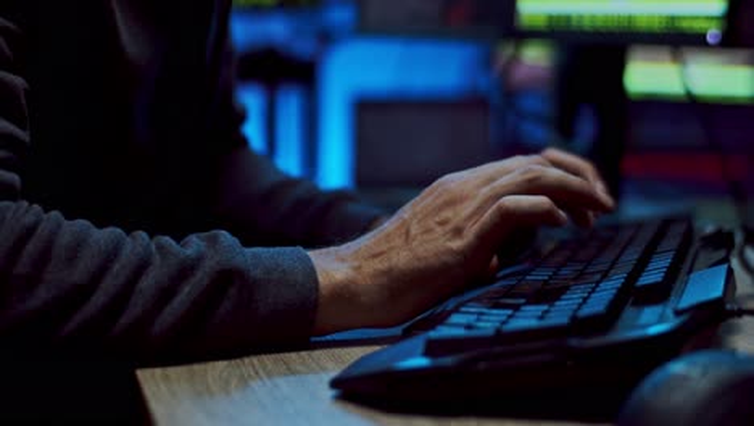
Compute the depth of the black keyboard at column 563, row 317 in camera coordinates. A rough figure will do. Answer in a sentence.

The estimated depth of the black keyboard at column 563, row 317 from the camera is 800 mm.

